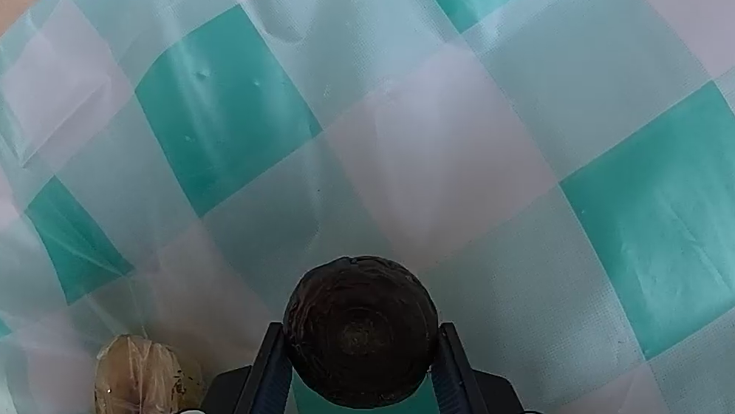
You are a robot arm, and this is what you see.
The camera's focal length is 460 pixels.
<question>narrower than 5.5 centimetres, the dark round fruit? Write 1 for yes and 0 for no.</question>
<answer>1</answer>
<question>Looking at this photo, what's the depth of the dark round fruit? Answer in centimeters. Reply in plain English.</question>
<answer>Around 11 centimetres.</answer>
